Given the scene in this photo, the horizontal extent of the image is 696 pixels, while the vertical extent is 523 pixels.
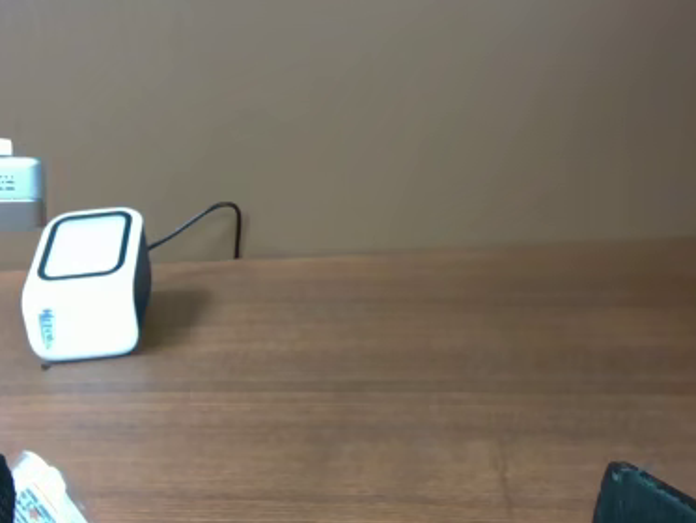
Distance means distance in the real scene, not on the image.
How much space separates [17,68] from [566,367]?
550 mm

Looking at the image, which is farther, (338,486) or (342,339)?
(342,339)

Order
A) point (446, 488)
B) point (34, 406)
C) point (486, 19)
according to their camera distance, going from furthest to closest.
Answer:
point (486, 19)
point (34, 406)
point (446, 488)

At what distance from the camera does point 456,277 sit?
573 millimetres

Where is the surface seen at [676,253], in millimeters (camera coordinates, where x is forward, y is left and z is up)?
(593, -309, 8)

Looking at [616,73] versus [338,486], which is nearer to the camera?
[338,486]

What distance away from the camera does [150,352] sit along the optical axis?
1.575 ft

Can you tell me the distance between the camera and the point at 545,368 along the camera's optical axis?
436 millimetres

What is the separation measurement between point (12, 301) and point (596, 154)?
1.907 feet

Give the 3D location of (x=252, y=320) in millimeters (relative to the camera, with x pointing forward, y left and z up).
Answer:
(520, 83, -51)

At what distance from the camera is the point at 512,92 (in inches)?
22.14

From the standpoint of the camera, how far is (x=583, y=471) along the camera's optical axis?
0.346 metres

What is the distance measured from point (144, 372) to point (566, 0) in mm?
465

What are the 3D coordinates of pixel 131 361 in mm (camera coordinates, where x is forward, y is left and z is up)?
(470, 173, -80)

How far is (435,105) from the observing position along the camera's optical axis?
0.568 m

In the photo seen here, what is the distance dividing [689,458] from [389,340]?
0.210 meters

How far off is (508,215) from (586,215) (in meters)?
0.076

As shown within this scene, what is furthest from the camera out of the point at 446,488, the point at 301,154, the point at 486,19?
the point at 301,154

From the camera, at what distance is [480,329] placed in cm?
48.7

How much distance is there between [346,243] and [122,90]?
0.873ft

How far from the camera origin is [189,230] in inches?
24.64

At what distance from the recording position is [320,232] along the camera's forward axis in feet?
2.049

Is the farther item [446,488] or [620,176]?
[620,176]
